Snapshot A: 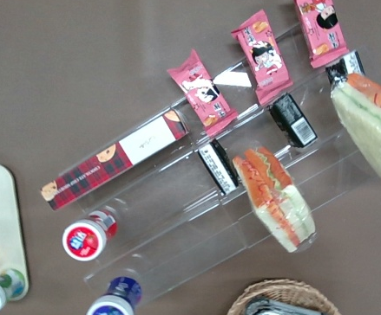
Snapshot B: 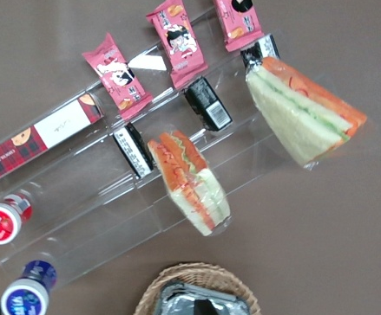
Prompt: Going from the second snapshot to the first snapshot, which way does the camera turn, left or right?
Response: left

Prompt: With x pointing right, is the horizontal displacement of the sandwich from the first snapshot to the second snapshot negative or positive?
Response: negative

